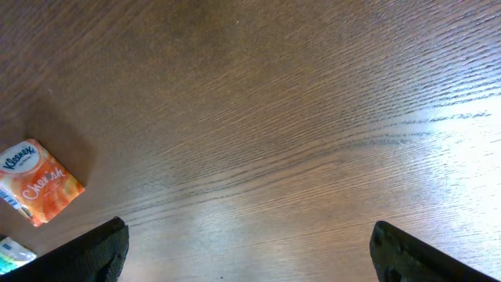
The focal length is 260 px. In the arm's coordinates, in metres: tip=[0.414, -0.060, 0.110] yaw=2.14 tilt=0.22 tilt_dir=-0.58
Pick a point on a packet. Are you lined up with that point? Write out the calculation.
Packet: pixel (39, 186)
Where the gripper would land: (279, 112)
Offset right in the image ≈ -0.232 m
Offset up in the image ≈ -0.089 m
Image right, in the arm's axes = (cos(yaw), sin(yaw)) = (cos(2.14), sin(2.14)) = (-0.539, 0.842)
Image up, in the arm's axes = (-sin(yaw), cos(yaw)) = (-0.842, -0.539)
Move = offset right × image right + offset up × image up = -0.232 × (-0.539, 0.842) + (-0.089) × (-0.842, -0.539) = (0.200, -0.147) m
Target = tip + move = (0.414, -0.060) + (0.200, -0.147) = (0.614, -0.207) m
Length of the move = √(0.200² + (-0.147)²) = 0.248 m
Lined up (within 0.02 m)? 0.248 ≥ 0.02, so no
